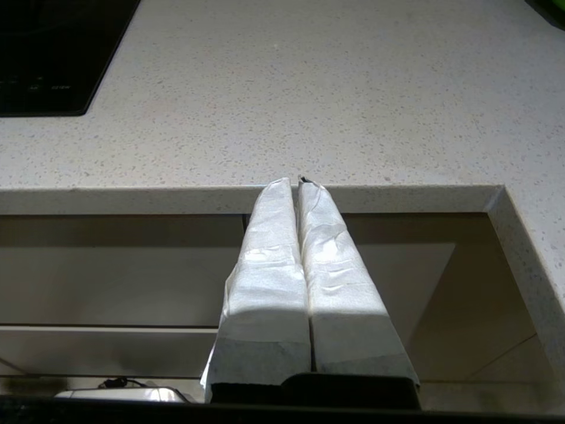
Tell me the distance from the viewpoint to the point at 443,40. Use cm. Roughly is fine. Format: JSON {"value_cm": 36}
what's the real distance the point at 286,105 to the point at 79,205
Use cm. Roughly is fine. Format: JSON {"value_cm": 17}
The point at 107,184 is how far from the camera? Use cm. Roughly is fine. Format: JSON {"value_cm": 25}
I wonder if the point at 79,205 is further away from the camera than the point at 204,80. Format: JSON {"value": false}
